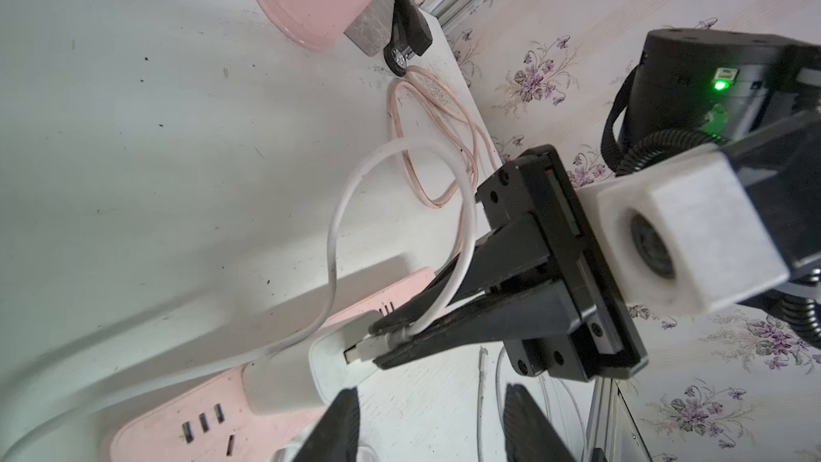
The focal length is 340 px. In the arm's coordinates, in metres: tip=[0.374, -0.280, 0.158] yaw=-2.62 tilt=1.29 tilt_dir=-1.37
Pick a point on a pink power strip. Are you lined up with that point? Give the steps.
Pink power strip: at (181, 453)
Where the gripper would land if lowered vertically: (242, 443)
Offset right in the picture ≈ -0.024 m
Offset up in the picture ≈ -0.006 m
Picture right, in the arm's axes = (cos(yaw), sin(yaw)) = (cos(-2.62), sin(-2.62)) = (-0.867, -0.498)
Picture up, in the arm's axes = (-sin(yaw), cos(yaw)) = (0.498, -0.867)
Move = offset right × picture right + offset up × picture up = -0.024 × (-0.867, -0.498) + (-0.006) × (0.498, -0.867) = (0.018, 0.017) m
Goal = tip + move = (0.374, -0.280) + (0.018, 0.017) = (0.392, -0.263) m
Length of the move = √(0.018² + 0.017²) = 0.025 m
Lined up (within 0.02 m)? 0.025 ≥ 0.02, so no
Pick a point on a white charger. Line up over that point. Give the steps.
White charger: at (293, 381)
Where the gripper would land if lowered vertically: (242, 443)
Offset right in the picture ≈ -0.004 m
Offset up in the picture ≈ 0.017 m
Picture right, in the arm's axes = (cos(yaw), sin(yaw)) = (cos(-2.62), sin(-2.62)) = (-0.867, -0.498)
Picture up, in the arm's axes = (-sin(yaw), cos(yaw)) = (0.498, -0.867)
Move = offset right × picture right + offset up × picture up = -0.004 × (-0.867, -0.498) + 0.017 × (0.498, -0.867) = (0.012, -0.013) m
Goal = tip + move = (0.374, -0.280) + (0.012, -0.013) = (0.386, -0.293) m
Length of the move = √(0.012² + (-0.013)²) = 0.018 m
Lined up already (within 0.02 m)? 0.018 < 0.02, so yes
